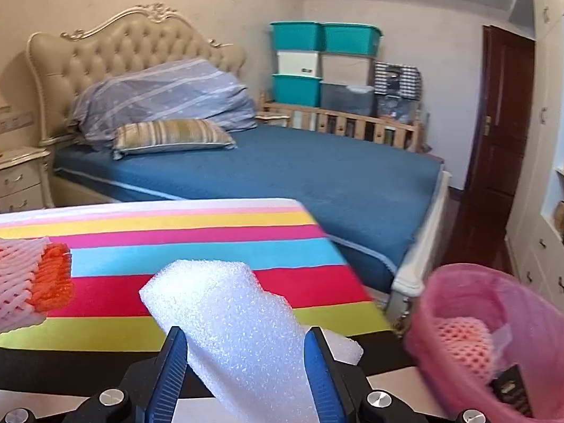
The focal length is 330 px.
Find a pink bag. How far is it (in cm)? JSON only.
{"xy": [513, 307], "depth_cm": 29.2}
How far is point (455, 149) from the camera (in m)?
3.147
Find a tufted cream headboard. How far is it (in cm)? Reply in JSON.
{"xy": [143, 37], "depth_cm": 193.3}
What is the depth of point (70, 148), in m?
1.696
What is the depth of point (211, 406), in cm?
20.2
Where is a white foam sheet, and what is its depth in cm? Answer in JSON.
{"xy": [243, 333], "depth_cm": 12.4}
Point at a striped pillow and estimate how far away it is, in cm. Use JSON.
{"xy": [169, 135], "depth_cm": 139.6}
